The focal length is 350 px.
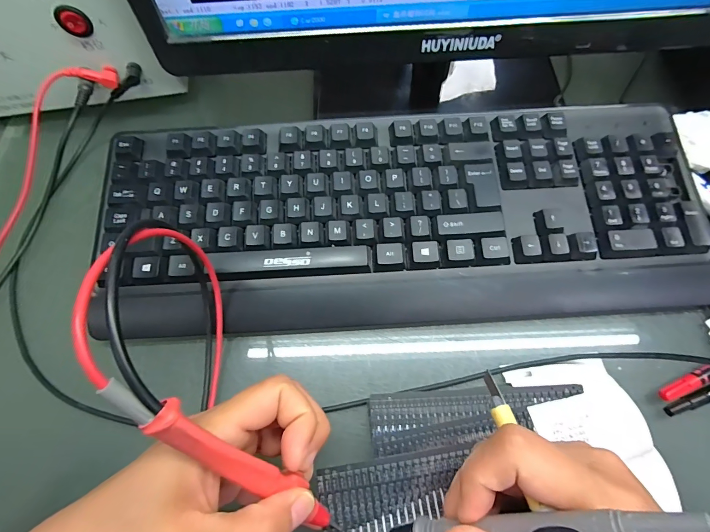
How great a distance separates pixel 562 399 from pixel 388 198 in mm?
172

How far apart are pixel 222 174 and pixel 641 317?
326mm

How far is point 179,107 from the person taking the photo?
36.1 cm

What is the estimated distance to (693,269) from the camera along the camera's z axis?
24.3 cm

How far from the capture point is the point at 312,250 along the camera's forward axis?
0.244m

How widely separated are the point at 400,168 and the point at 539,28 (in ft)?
0.457

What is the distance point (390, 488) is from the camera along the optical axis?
0.636ft

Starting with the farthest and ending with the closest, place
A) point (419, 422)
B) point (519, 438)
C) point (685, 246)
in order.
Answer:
point (685, 246), point (419, 422), point (519, 438)

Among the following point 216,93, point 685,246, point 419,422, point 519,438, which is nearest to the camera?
point 519,438

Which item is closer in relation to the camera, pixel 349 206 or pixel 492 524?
pixel 492 524

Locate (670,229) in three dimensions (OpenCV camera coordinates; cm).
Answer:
(22.0, -2.5, 24.0)

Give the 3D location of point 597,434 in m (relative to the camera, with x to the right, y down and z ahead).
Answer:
(0.138, 0.096, 0.193)

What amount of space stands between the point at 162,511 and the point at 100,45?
1.125ft

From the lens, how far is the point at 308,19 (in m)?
0.249

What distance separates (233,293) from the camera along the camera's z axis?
246 millimetres

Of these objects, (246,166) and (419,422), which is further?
(246,166)

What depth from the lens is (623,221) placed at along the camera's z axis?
0.241 meters

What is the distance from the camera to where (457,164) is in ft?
0.852

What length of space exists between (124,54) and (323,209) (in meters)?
0.224

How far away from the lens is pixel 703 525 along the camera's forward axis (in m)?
0.097

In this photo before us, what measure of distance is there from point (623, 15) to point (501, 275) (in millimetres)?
201

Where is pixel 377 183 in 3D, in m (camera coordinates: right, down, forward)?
(0.017, -0.060, 0.257)

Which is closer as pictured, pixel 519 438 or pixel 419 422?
pixel 519 438
